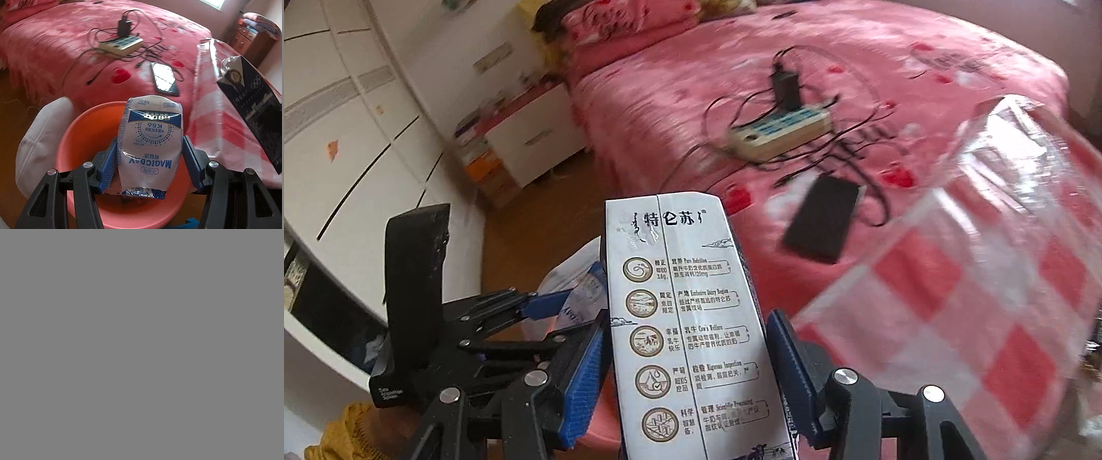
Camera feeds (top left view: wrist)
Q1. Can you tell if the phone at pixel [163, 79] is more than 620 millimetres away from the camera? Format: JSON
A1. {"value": false}

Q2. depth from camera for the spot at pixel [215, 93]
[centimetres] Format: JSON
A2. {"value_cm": 22.4}

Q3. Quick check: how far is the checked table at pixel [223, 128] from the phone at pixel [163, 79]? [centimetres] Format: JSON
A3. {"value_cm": 21.6}

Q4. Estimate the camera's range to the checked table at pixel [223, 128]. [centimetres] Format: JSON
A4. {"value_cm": 16.9}

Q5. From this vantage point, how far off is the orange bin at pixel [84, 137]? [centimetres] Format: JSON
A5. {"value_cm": 21.6}

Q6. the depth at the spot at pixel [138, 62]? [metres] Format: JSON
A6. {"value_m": 0.373}

